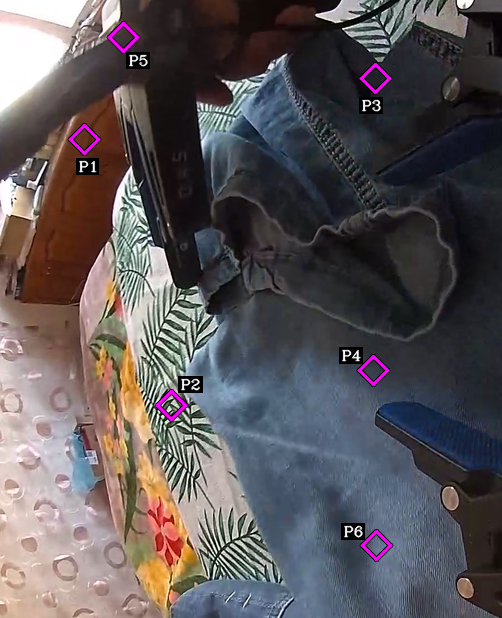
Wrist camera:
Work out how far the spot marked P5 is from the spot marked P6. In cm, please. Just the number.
20.2
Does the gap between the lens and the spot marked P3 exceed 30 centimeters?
No
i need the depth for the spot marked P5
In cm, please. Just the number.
7.4
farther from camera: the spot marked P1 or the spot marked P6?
spot marked P1
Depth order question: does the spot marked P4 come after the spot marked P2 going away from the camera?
No
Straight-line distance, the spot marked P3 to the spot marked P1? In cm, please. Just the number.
138.1
